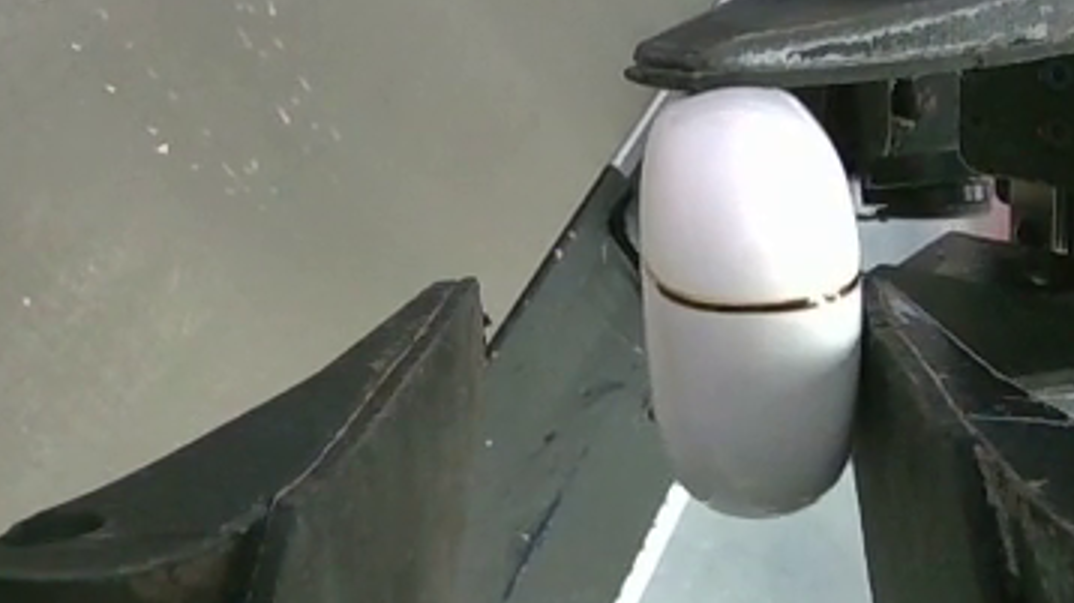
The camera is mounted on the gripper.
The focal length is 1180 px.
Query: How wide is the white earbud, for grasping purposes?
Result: 2.1 cm
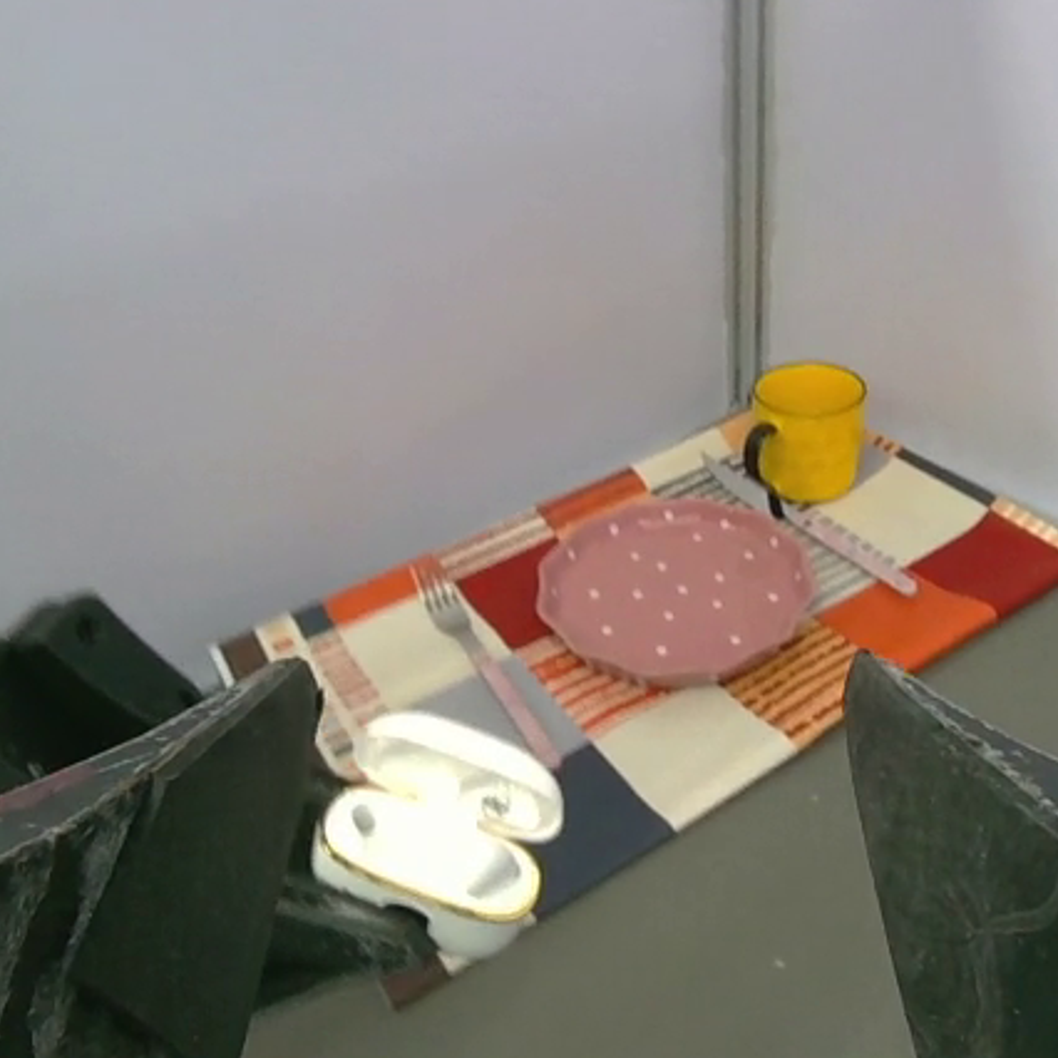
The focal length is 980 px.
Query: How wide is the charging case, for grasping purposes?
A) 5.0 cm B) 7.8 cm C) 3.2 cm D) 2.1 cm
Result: A)
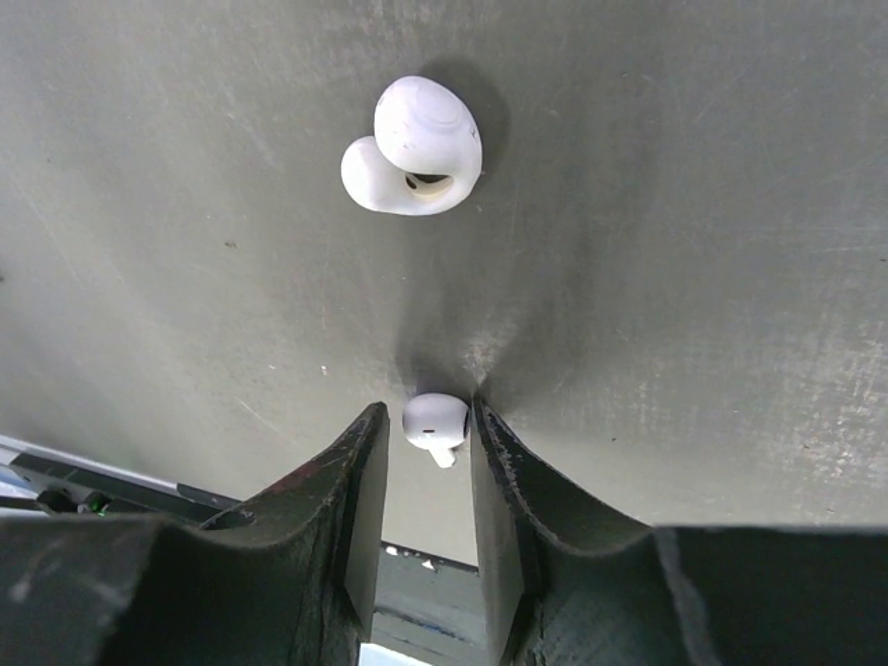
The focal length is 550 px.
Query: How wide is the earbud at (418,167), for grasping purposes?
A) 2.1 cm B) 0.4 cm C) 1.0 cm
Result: A)
